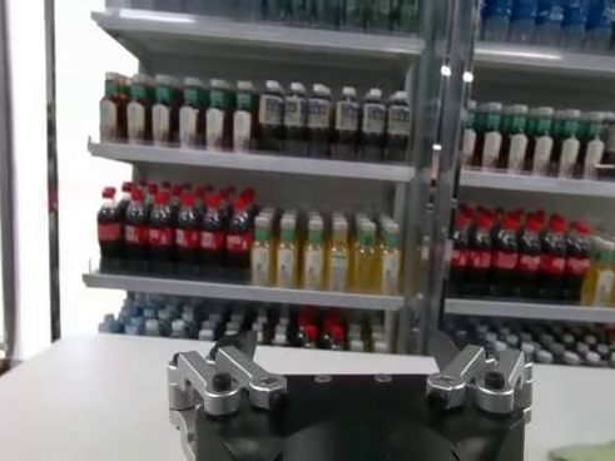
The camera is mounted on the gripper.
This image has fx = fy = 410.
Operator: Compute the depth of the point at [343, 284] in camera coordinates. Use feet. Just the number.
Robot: 3.8
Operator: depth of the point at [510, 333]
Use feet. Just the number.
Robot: 4.3
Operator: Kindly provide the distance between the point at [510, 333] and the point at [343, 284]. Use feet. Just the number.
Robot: 2.0
